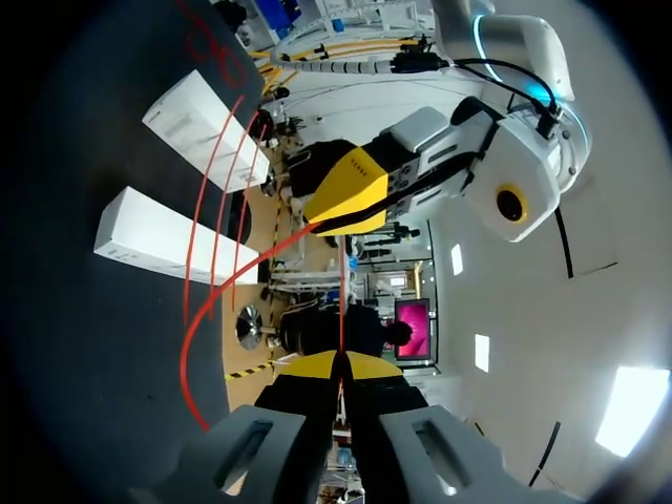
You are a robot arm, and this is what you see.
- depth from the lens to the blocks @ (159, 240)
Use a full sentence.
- The blocks @ (159, 240) have a depth from the camera of 18.6 cm.
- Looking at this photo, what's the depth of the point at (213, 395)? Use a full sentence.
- Along the camera's viewing axis, the point at (213, 395) is 33.1 cm out.
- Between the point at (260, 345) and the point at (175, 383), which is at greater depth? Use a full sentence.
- For the point at (260, 345) versus the point at (175, 383), the deeper object is the point at (260, 345).
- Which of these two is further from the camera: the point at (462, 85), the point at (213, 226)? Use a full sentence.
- Of the point at (462, 85) and the point at (213, 226), the one farther from the camera is the point at (462, 85).
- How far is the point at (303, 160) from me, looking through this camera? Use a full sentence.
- The point at (303, 160) has a depth from the camera of 172.5 cm.
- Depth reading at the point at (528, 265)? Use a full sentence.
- From where the picture was taken, the point at (528, 265) is about 172.0 cm away.
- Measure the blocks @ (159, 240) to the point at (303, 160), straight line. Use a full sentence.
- Going straight from the blocks @ (159, 240) to the point at (303, 160) covers 173.7 cm.
